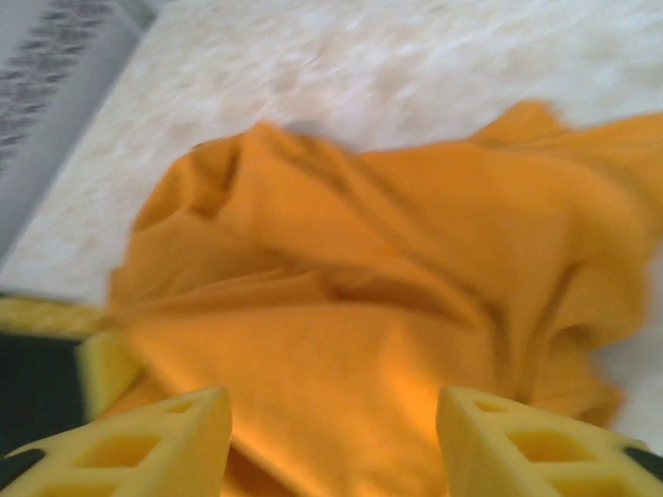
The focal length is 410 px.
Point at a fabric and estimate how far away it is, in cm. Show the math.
Pixel: (305, 274)
Edges: (110, 298), (645, 298)
Apparent span = 645 − 110 = 535 px
True span ≈ 39.1 cm
Depth = focal length × true span / apparent span = 410 × 39.1 / 535 = 30.0 cm
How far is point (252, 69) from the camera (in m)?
0.500
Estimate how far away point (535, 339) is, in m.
0.225
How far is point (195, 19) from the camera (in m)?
0.622
